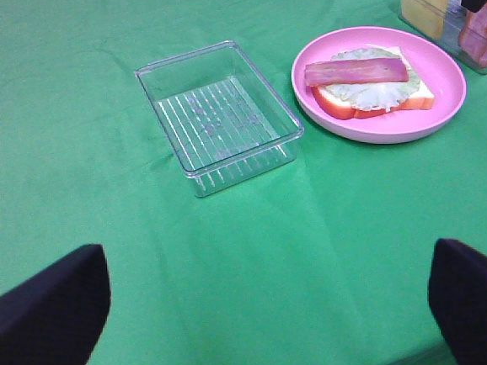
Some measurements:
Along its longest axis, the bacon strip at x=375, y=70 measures 5.0 inches.
